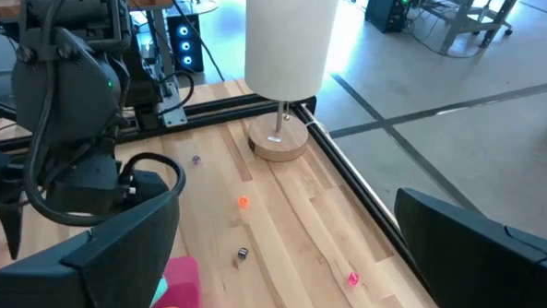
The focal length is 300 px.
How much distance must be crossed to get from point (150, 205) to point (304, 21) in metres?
0.449

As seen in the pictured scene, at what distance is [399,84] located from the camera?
2.635 meters

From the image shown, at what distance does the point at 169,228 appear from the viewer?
0.096 meters

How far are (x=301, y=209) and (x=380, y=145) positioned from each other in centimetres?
160.7

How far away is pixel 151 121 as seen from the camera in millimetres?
688

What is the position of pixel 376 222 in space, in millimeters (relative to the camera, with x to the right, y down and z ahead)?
(196, 131, 576)

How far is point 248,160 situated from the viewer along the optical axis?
67.5 cm

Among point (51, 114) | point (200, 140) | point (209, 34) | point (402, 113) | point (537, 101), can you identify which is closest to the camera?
point (51, 114)

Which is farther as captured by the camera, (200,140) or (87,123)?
(200,140)

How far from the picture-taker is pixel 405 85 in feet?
8.619

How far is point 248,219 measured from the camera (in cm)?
56.7

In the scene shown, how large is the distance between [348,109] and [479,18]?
7.120 ft

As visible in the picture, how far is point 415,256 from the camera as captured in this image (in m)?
0.098

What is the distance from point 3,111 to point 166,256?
65.0cm

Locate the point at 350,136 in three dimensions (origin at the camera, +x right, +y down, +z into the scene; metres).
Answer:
(0.531, -0.124, 2.089)

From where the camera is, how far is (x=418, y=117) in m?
2.299

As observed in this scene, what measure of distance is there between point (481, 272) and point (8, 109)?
72.4 cm

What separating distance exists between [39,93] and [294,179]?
1.636 feet

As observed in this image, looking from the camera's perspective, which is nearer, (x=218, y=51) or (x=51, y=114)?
(x=51, y=114)

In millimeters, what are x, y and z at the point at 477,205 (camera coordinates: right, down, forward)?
(1151, 289, 1717)

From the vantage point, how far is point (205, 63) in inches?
105.67

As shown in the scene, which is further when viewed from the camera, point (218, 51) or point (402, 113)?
point (218, 51)

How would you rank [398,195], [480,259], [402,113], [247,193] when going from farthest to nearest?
[402,113] → [247,193] → [398,195] → [480,259]
